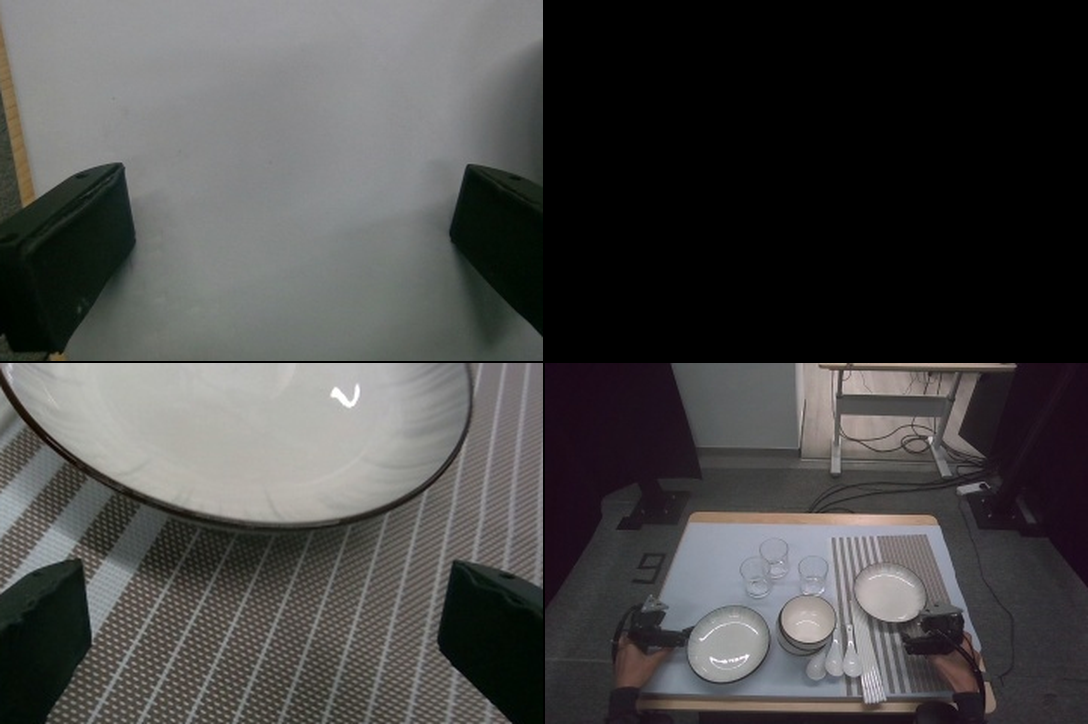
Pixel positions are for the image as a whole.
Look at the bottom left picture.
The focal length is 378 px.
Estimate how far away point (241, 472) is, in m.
0.143
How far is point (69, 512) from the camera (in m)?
0.133
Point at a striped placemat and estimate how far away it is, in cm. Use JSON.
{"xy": [279, 631], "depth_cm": 12.6}
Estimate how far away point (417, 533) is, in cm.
15.0
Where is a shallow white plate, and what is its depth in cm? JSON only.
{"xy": [235, 424], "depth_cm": 15.7}
